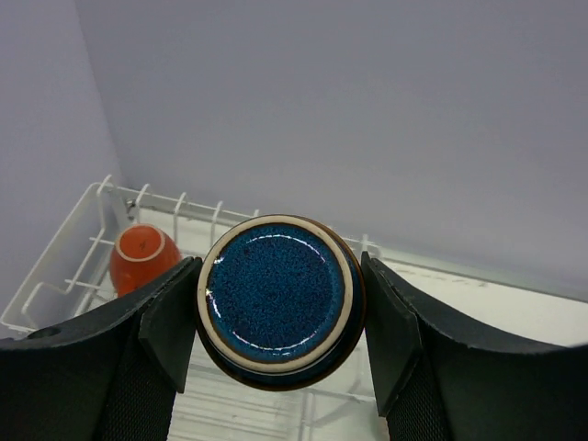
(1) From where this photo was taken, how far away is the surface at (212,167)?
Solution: The camera is 593 millimetres from the surface at (212,167).
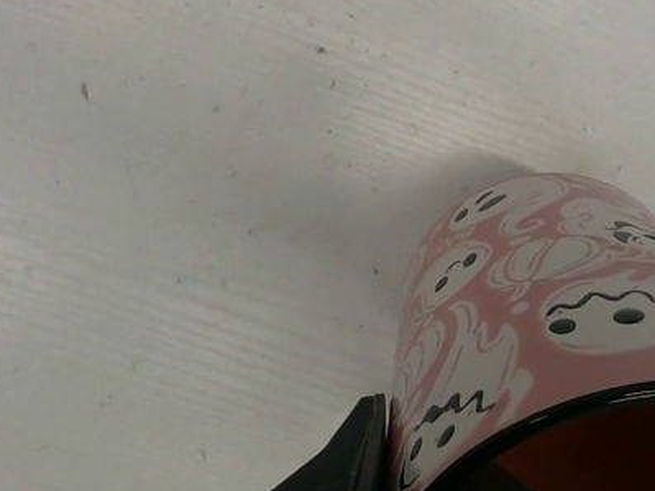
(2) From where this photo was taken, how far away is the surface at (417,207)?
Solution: The camera is 222 millimetres from the surface at (417,207).
